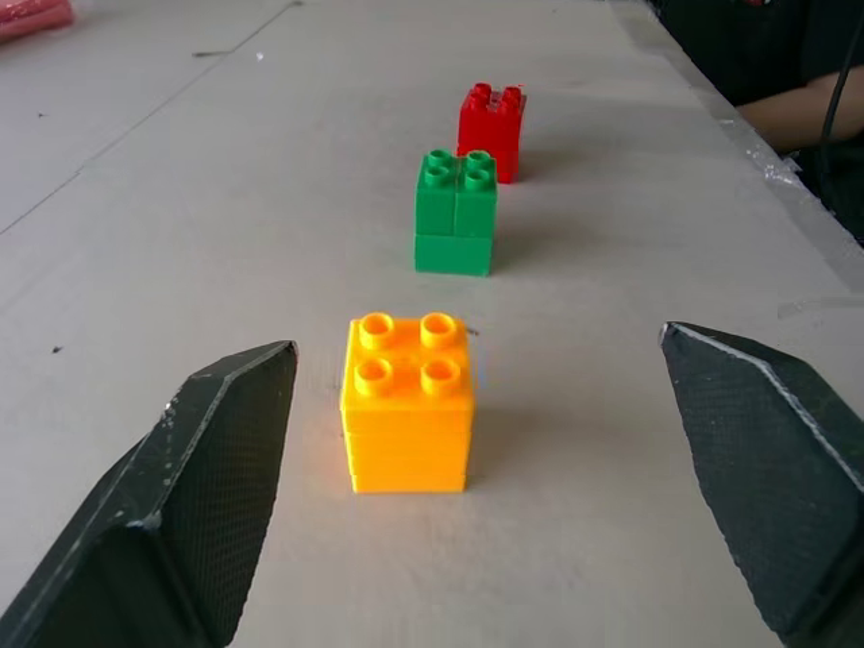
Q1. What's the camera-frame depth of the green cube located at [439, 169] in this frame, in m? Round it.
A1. Close to 0.21 metres.

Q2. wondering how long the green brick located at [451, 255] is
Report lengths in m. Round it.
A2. I'd put the green brick located at [451, 255] at 0.03 metres.

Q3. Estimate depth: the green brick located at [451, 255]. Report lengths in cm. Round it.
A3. It's about 22 centimetres away.

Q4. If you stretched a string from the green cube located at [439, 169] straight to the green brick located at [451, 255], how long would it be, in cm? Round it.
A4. Just about 3 centimetres.

